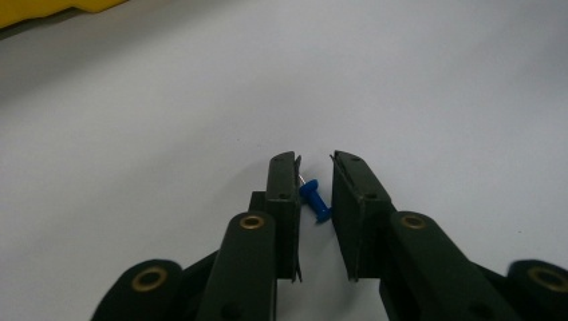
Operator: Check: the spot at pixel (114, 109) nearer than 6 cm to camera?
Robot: no
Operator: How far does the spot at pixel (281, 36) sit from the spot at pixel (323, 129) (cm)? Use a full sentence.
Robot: The segment joining the spot at pixel (323, 129) and the spot at pixel (281, 36) has a length of 6.4 cm.
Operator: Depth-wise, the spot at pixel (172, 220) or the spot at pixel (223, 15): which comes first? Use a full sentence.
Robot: Checking the spot at pixel (172, 220) against the spot at pixel (223, 15), the one with less depth is the spot at pixel (172, 220).
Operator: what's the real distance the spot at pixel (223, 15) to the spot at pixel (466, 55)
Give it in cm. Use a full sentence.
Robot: From the spot at pixel (223, 15) to the spot at pixel (466, 55) it is 13.2 cm.
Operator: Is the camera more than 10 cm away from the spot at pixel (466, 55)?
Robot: yes
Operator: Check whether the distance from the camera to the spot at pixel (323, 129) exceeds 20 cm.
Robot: no
